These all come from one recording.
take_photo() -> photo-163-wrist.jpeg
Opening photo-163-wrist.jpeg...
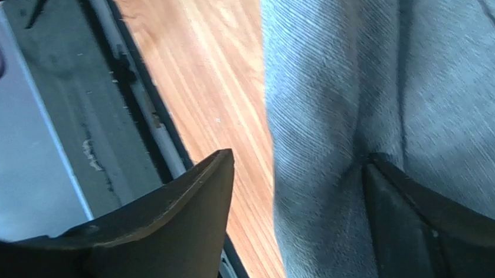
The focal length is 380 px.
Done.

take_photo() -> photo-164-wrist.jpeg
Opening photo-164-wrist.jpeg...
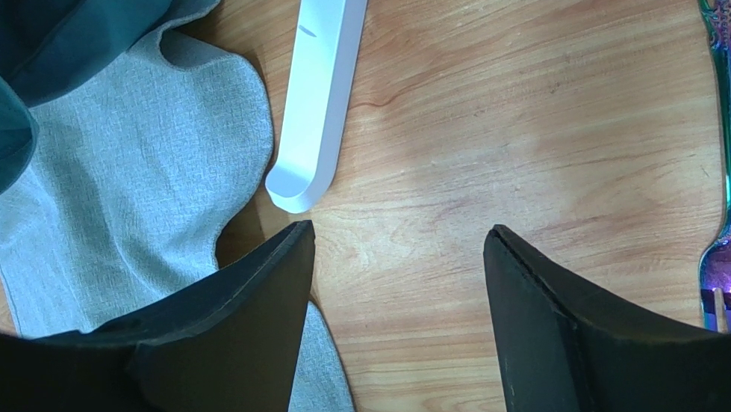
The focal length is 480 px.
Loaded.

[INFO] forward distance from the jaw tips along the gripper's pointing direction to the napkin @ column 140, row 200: 6 in.
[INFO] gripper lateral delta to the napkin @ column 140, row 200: 8 in left.
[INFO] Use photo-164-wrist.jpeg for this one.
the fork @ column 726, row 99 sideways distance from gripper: 5 in right.
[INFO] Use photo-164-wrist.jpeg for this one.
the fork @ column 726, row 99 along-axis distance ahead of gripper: 2 in.
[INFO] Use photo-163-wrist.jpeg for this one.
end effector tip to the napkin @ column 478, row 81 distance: 3 in.
